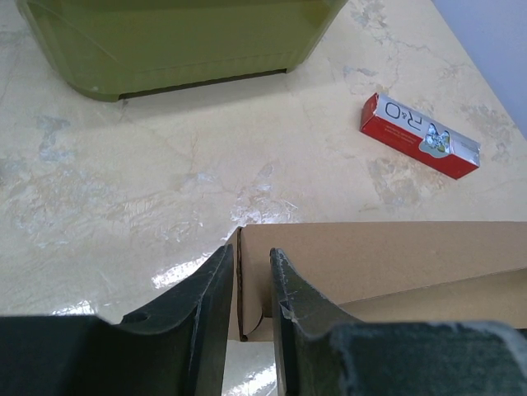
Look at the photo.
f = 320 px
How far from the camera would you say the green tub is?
around 28.9 centimeters
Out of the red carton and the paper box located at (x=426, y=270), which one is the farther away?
the red carton
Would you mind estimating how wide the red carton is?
around 6.0 centimeters
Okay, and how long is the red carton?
around 19.3 centimeters
